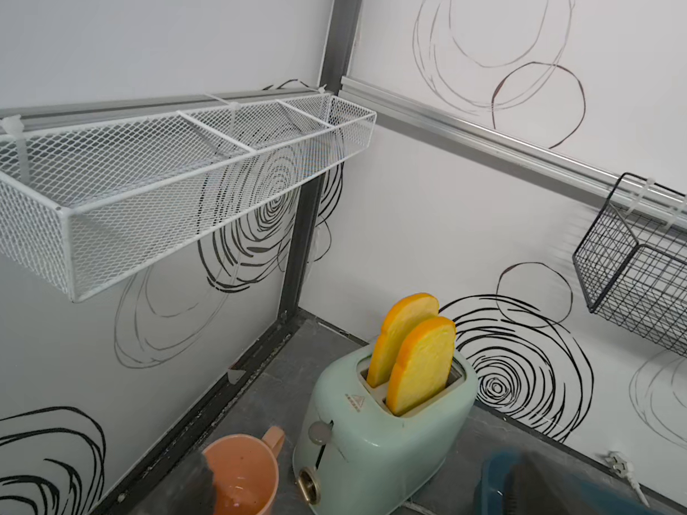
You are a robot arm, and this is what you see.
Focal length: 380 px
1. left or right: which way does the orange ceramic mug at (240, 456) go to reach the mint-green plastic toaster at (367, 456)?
right
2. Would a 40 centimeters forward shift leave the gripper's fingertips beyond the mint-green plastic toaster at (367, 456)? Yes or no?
yes
